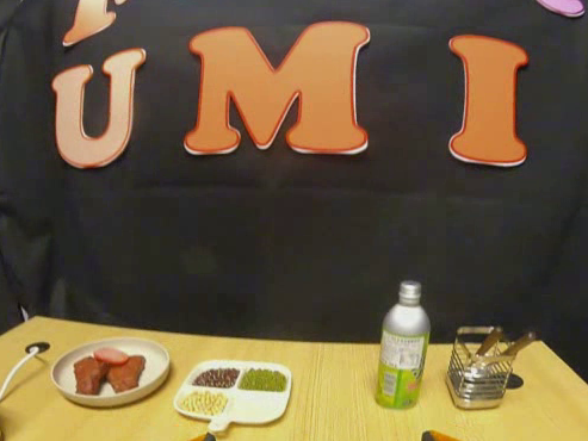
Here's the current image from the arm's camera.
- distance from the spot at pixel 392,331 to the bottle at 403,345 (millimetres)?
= 23
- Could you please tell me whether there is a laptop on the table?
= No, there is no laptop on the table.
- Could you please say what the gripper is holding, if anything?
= Nothing, as far as can be seen.
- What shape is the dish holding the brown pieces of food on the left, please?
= The dish is round.
